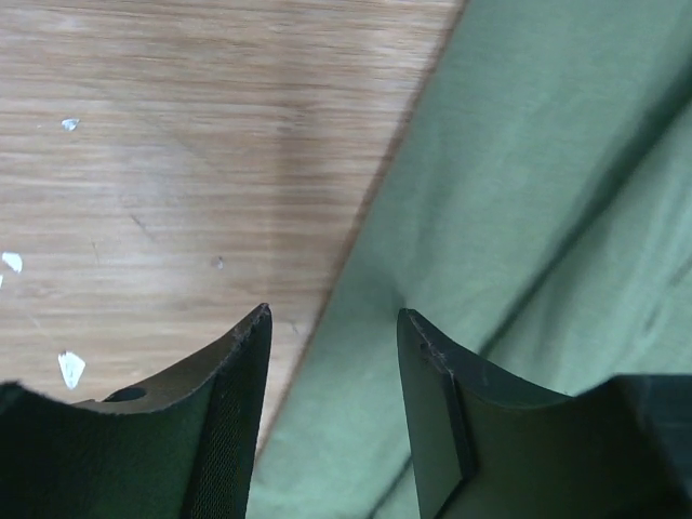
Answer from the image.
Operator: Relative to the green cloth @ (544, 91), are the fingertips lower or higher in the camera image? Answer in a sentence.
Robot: The fingertips are lower in the camera image.
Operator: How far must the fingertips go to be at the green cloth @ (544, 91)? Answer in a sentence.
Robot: Measured from the fingertips, the green cloth @ (544, 91) is 0.100 metres away.
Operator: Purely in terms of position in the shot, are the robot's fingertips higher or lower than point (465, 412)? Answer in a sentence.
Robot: The robot's fingertips are higher in the shot.
